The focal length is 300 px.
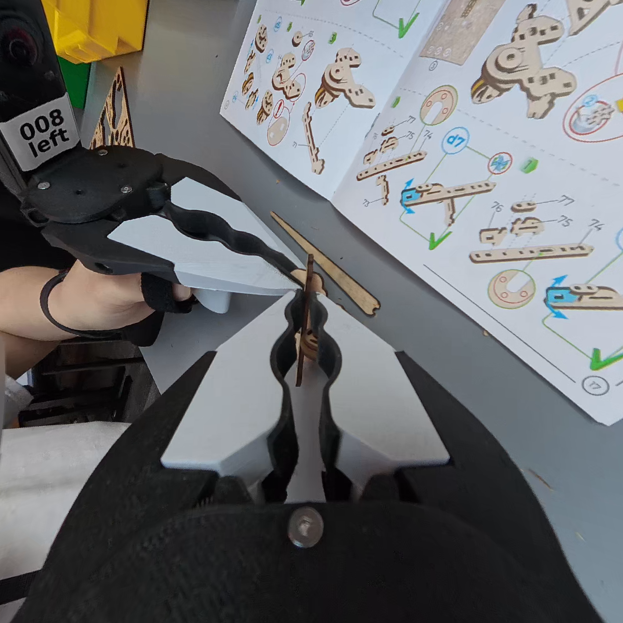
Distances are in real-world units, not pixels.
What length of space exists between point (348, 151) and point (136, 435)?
16.1 centimetres

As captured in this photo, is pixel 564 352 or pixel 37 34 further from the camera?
pixel 37 34

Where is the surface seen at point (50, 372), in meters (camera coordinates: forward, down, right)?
(1.070, 0.225, -0.951)

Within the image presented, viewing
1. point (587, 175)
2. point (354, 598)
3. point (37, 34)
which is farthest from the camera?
point (37, 34)

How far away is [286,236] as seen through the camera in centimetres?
19.9

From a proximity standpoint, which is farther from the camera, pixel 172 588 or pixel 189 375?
pixel 189 375

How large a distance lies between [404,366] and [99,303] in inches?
8.16

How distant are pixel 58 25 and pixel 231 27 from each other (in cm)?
36.4

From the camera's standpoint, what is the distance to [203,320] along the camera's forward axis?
0.268 meters

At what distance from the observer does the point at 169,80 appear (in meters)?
0.312

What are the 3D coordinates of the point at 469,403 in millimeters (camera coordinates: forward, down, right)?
(124, 39, 67)

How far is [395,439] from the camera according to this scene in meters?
0.068

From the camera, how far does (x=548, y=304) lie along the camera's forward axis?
0.350ft

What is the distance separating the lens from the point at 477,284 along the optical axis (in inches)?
4.75

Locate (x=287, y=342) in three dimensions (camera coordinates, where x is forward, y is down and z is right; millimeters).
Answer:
(102, 11, -8)

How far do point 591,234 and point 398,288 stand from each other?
70 mm

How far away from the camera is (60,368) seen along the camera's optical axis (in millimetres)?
1081

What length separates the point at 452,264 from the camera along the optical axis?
12.6 centimetres

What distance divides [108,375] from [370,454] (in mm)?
3170

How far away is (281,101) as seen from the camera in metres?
0.187

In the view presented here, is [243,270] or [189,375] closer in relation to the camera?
[189,375]

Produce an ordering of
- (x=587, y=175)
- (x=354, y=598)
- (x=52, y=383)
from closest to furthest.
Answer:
(x=354, y=598) < (x=587, y=175) < (x=52, y=383)

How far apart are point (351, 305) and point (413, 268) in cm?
4.1
